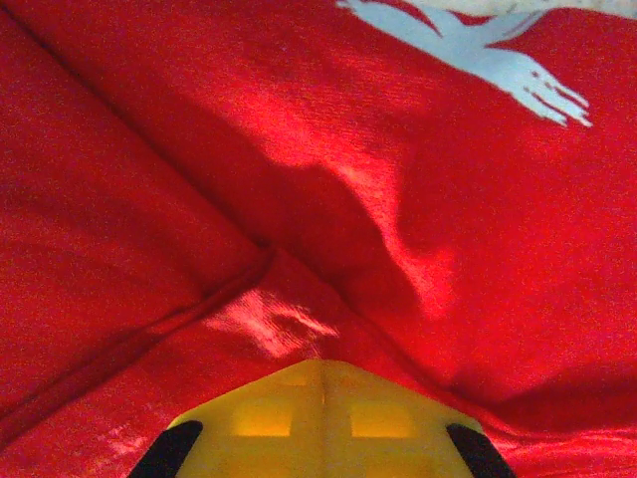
Q: Could you figure out which of the spot at pixel (457, 370) and the spot at pixel (205, 267) is farther away?
A: The spot at pixel (457, 370).
Q: Depth reading at the red shirt @ (150, 199) in metres?
A: Roughly 0.086 m.
Q: What's the as-the-crow-flies distance from the red shirt @ (150, 199) to the spot at pixel (457, 370) in metres?
A: Roughly 0.098 m.
Q: How far into the scene is the spot at pixel (381, 101), counting from the camera in metres?
A: Roughly 0.075 m.
Q: The spot at pixel (24, 58) is how far from the spot at pixel (216, 38) in metres?
A: Roughly 0.037 m.
Q: What is the distance between the camera and the spot at pixel (216, 38) in metres?
A: Roughly 0.070 m.
Q: If you measured from the camera, would the spot at pixel (255, 317) or the spot at pixel (24, 58) be closer?
A: The spot at pixel (24, 58).
